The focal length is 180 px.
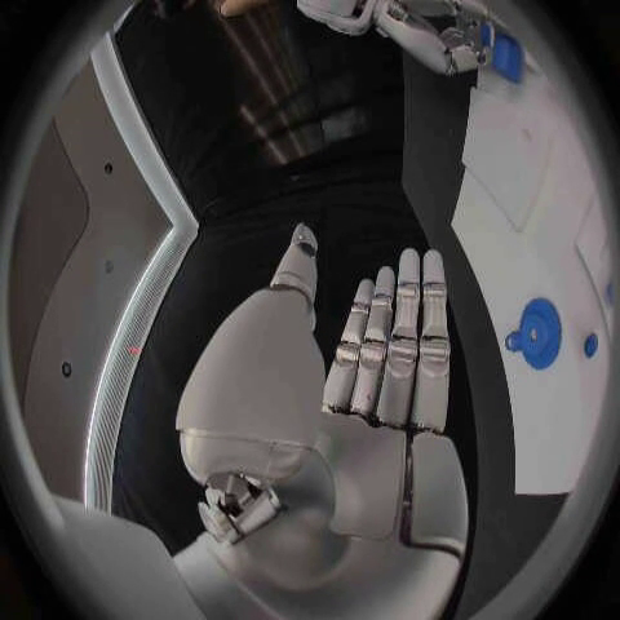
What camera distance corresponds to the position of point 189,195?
1.280 m

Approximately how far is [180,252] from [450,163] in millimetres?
1925

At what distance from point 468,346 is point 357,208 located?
0.919 metres

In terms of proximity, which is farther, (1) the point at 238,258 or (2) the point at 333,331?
(1) the point at 238,258

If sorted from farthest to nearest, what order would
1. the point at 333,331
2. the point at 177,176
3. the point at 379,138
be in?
the point at 177,176
the point at 379,138
the point at 333,331

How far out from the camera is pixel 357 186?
1.091 m

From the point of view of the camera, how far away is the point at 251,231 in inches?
47.14

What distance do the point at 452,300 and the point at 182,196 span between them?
1.959 m

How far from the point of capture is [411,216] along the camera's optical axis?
86.1 cm

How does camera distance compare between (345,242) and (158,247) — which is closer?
(345,242)

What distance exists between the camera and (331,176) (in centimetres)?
113.1

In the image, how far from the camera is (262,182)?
1214 millimetres

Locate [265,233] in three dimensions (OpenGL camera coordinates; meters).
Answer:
(-0.323, 0.427, -1.135)

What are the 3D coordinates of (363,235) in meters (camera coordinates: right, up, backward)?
(0.270, 0.324, -0.889)

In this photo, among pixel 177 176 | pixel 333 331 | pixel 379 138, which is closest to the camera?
pixel 333 331

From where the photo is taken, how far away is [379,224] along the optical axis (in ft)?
2.937

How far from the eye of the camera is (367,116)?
77.9cm

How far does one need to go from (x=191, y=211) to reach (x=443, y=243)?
6.288ft

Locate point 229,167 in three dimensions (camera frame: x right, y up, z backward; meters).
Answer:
(-0.644, 0.890, -1.105)

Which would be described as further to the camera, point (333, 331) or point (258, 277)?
point (258, 277)

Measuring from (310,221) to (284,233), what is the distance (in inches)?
6.84

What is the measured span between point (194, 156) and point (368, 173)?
52.76 inches

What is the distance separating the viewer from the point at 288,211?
3.833 ft
